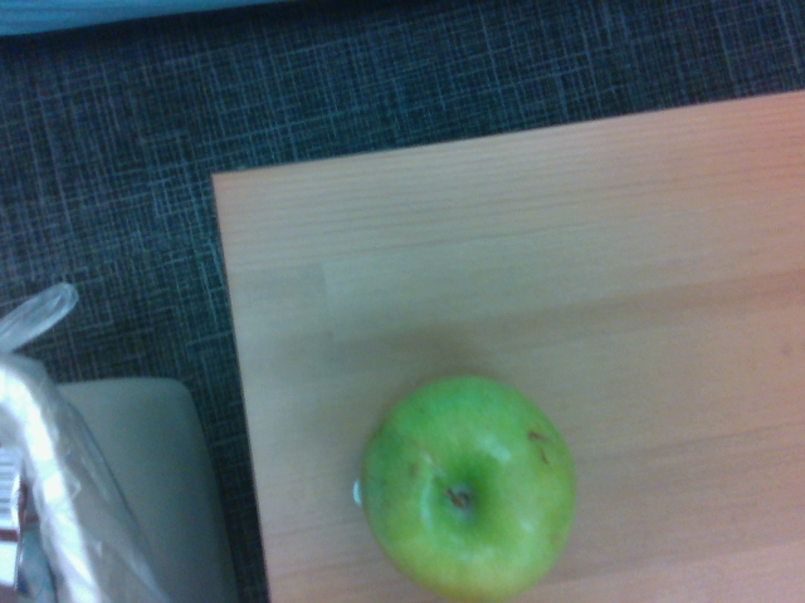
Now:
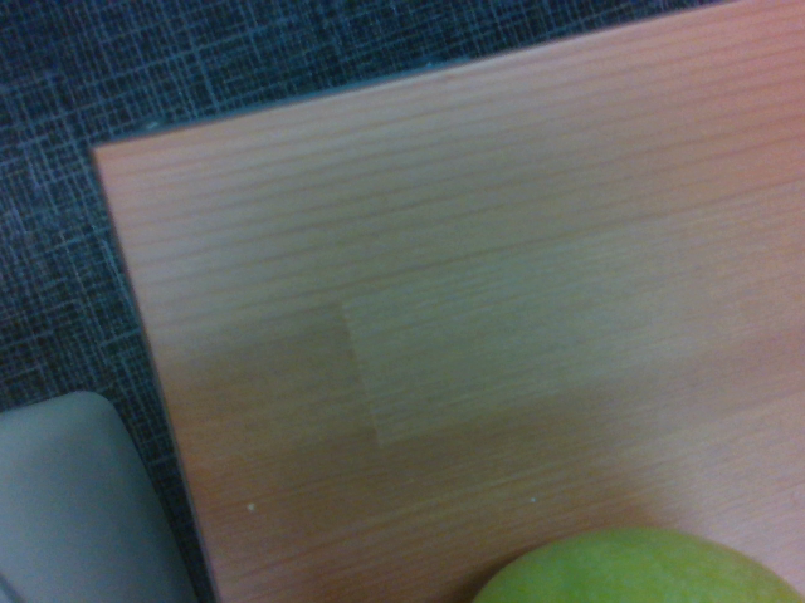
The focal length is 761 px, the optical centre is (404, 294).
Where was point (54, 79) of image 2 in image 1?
[181, 137]
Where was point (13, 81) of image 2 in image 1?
[150, 135]
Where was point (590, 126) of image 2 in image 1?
[459, 188]
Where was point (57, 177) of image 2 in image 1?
[173, 211]
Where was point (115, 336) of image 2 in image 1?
[199, 337]
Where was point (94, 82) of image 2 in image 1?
[211, 142]
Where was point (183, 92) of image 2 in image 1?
[275, 155]
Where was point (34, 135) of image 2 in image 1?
[161, 177]
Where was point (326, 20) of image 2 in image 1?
[390, 110]
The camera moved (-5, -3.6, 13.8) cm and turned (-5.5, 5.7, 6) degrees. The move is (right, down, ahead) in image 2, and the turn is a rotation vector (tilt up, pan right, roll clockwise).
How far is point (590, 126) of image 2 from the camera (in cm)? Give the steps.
Match in image 1: (459, 188)
Lens distortion: small
Without the rotation = (459, 188) rotated by (5.5, -5.7, -6) degrees = (368, 111)
Disparity in x = 368 − 590 = -222 px
Pixels from centre = 368 − 404 = -36 px
Depth = (focal length × move right − pixels from centre × move ahead) ÷ disparity = (761 × (-5) − (-36) × 13.8) ÷ (-222) = (-3805 − (-496.8)) ÷ (-222) = -3308.2 ÷ (-222) = 14.9 cm
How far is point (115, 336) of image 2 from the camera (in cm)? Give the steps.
Match in image 1: (199, 337)
Lens distortion: small
Without the rotation = (199, 337) rotated by (5.5, -5.7, -6) degrees = (118, 290)
Disparity in y = 290 − 336 = -46 px
Pixels from centre = 290 − 294 = -4 px
Depth = (focal length × move down − pixels from centre × move ahead) ÷ disparity = (761 × (-3.6) − (-4) × 13.8) ÷ (-46) = (-2739.6 − (-55.2)) ÷ (-46) = -2684.4 ÷ (-46) = 58.4 cm
